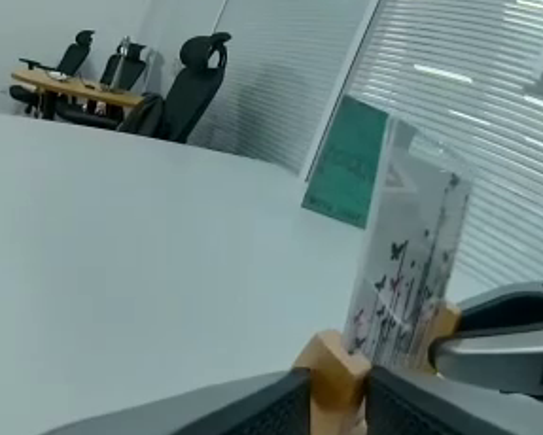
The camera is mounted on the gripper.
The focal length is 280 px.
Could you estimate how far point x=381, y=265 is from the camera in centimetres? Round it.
11cm.

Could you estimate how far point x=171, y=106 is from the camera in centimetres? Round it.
124cm.

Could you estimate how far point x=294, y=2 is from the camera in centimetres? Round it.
108cm.

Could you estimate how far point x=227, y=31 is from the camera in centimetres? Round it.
148cm.

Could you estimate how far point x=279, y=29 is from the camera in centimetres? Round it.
115cm.

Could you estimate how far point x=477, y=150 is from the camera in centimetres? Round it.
55cm.

